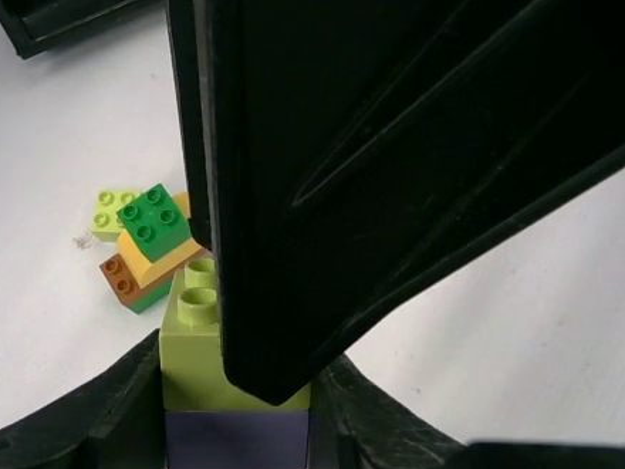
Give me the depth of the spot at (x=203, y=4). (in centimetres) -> 6.1 centimetres
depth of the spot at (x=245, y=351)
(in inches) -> 3.4 inches
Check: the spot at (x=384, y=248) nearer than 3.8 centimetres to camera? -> nope
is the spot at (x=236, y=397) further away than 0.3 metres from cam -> nope
